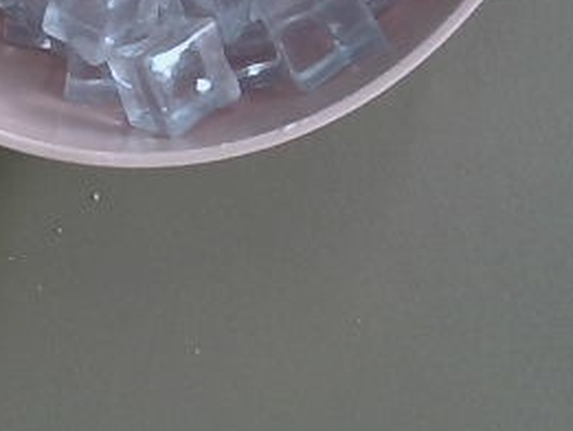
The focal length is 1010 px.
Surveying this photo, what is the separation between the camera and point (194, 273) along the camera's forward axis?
0.339 m

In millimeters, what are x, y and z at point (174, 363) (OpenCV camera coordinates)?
(-38, 50, 342)

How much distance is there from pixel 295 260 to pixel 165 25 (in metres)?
0.115

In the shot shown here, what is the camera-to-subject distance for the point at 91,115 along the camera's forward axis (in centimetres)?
26.5

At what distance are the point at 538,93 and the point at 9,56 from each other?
17.1 cm

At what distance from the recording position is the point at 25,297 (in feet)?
1.091

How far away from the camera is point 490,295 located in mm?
352

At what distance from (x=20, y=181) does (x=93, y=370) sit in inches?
2.70

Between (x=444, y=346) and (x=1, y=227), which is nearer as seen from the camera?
(x=1, y=227)

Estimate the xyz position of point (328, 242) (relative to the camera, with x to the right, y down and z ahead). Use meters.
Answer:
(0.013, 0.009, 0.343)

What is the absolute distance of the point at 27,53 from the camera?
28.6 centimetres

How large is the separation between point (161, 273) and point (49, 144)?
0.113 meters

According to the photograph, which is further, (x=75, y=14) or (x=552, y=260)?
(x=552, y=260)

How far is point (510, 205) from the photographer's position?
34.9cm

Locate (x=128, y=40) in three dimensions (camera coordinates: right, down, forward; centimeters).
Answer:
(-3.9, -4.4, 25.1)

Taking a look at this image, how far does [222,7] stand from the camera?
254 mm

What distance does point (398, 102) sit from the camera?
0.339 meters

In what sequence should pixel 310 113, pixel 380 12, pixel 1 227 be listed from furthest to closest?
pixel 1 227 > pixel 380 12 > pixel 310 113

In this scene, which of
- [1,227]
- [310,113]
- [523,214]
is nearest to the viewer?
[310,113]

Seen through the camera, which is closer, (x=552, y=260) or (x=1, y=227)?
(x=1, y=227)

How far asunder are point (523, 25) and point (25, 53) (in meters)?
0.161

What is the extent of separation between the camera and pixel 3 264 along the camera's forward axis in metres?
0.330

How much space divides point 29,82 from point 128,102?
0.036 meters
